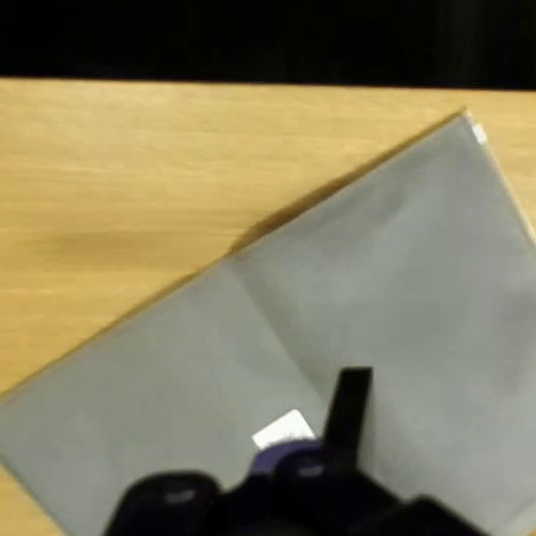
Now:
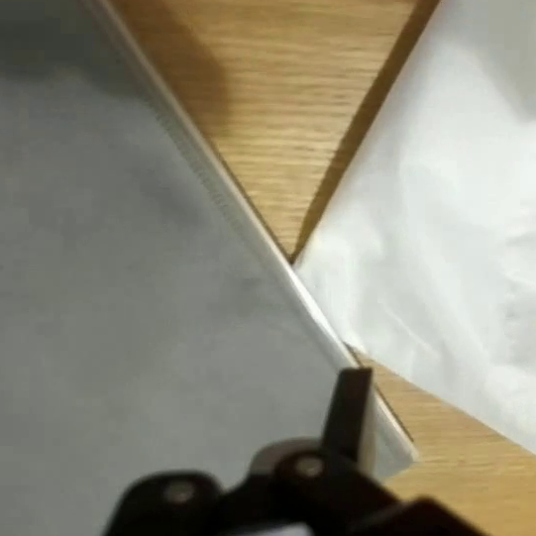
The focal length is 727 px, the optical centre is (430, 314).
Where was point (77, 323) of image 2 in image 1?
[494, 366]
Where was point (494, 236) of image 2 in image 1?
out of view
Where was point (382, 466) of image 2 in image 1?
out of view
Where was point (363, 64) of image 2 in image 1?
out of view
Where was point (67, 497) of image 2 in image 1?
[476, 464]
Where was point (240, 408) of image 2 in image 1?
out of view
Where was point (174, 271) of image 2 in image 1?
out of view
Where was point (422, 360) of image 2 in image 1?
out of view
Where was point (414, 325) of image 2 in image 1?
out of view
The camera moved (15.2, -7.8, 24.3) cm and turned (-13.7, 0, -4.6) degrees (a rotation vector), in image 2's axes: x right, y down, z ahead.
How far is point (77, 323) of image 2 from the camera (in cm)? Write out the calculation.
Match in image 1: (494, 366)
Lens distortion: small
Without the rotation = (494, 366) rotated by (13.7, 0, 4.6) degrees = (497, 196)
Parallax in x = 497 − 77 = 420 px
Pixels from centre = 497 − 430 = 67 px
Depth = (focal length × move right − pixels from centre × move ahead) / parallax = (727 × 15.2 − 67 × 24.3) / 420 = (11050.4 − 1628.1) / 420 = 9422.3 / 420 = 22.4 cm
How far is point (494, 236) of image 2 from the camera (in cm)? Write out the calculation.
Match in image 1: out of view, so can't triangulate
Depth ≈ 24.0 cm
